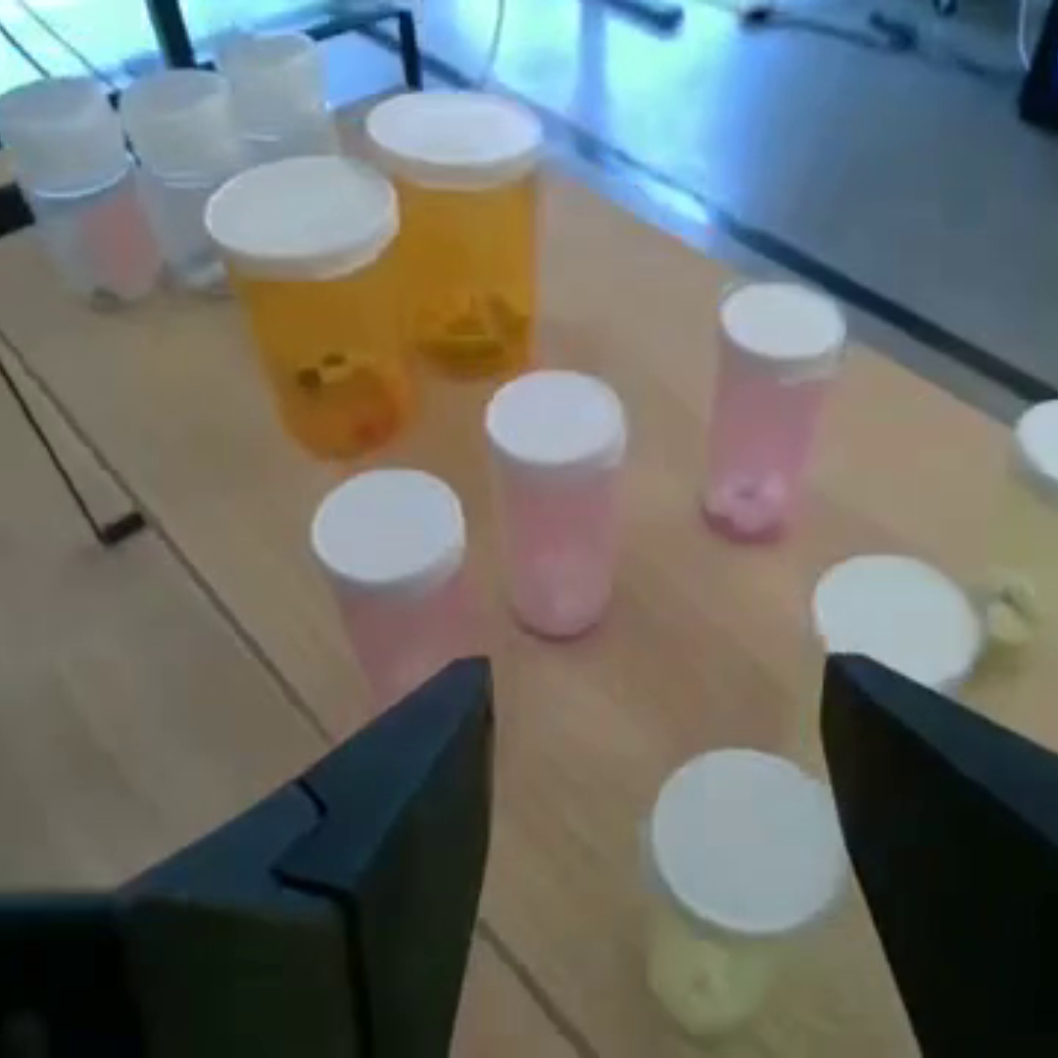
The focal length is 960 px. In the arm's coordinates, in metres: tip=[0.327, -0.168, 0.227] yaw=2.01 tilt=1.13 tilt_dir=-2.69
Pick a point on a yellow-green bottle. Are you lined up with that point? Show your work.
Yellow-green bottle: pixel (742, 865)
Where the gripper would land, going straight down: (665, 818)
Offset right in the image: about 0.009 m
Offset up in the image: about -0.006 m
Image right, in the arm's axes = (cos(yaw), sin(yaw)) = (cos(2.01), sin(2.01)) = (-0.425, 0.905)
Image up, in the arm's axes = (-sin(yaw), cos(yaw)) = (-0.905, -0.425)
Move = offset right * image right + offset up * image up = 0.009 * (-0.425, 0.905) + (-0.006) * (-0.905, -0.425) = (0.002, 0.011) m
New position = tip + move = (0.327, -0.168) + (0.002, 0.011) = (0.329, -0.157) m
Distance to move = sqrt(0.002^2 + 0.011^2) = 0.011 m
Lined up (within 0.02 m)? 0.011 < 0.02, so yes
